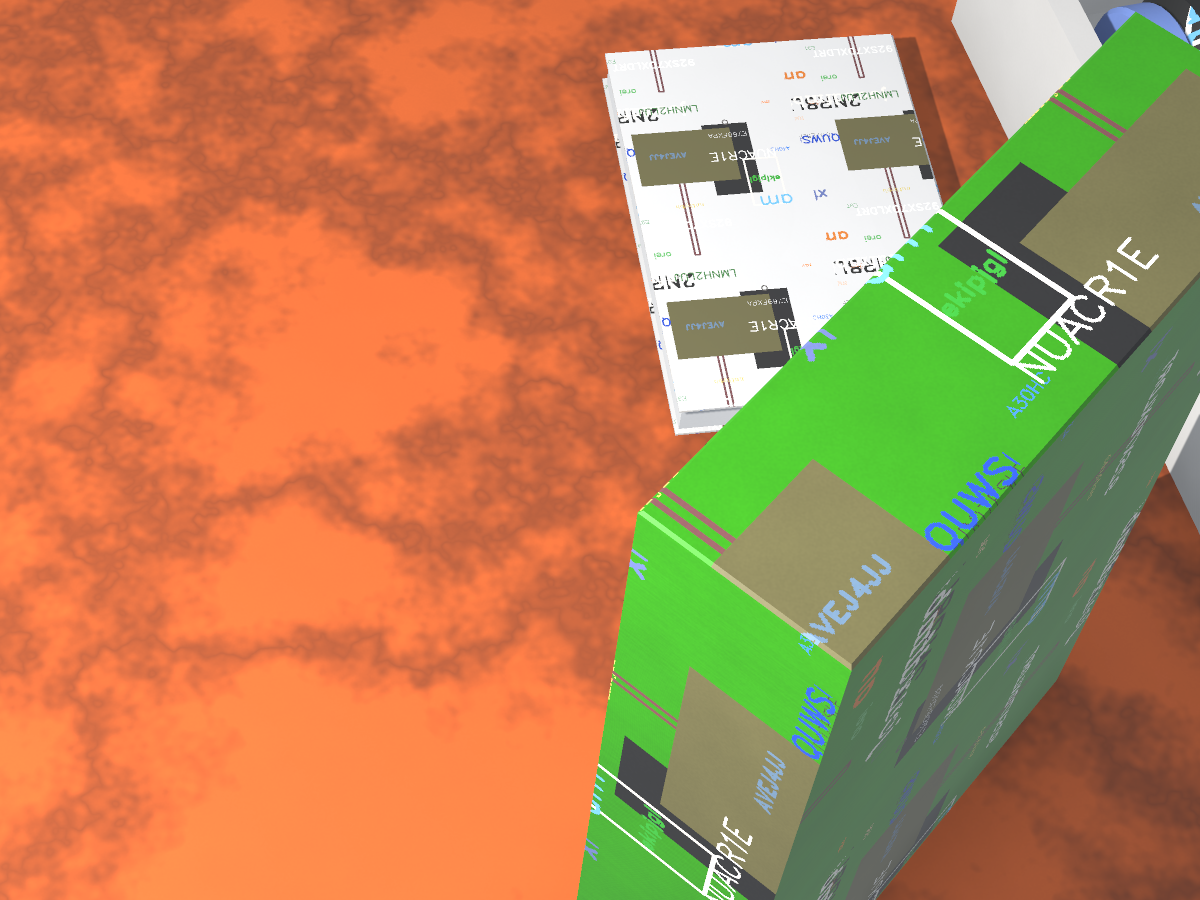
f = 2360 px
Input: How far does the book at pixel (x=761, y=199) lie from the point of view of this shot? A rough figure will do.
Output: approx. 90 cm
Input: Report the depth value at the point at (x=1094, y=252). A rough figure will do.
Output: approx. 54 cm
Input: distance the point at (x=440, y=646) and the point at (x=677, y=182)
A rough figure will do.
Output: approx. 21 cm
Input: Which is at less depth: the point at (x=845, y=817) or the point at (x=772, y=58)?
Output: the point at (x=845, y=817)
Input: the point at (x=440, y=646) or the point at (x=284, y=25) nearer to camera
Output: the point at (x=440, y=646)
